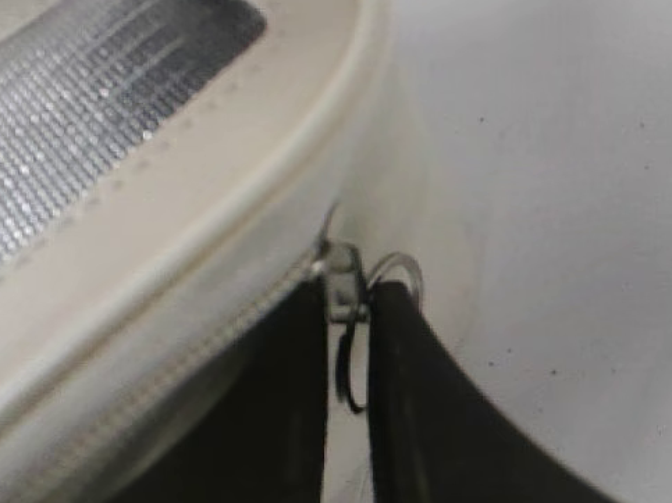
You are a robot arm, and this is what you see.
**Point to the zipper, then give the depth in centimetres.**
<176, 363>, 8 cm

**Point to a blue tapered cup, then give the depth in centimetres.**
I can't find the blue tapered cup in this picture.

**please estimate depth for the spot at <461, 52>
A rough figure will do.**
24 cm, roughly.

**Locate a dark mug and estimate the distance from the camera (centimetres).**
I can't spot any dark mug.

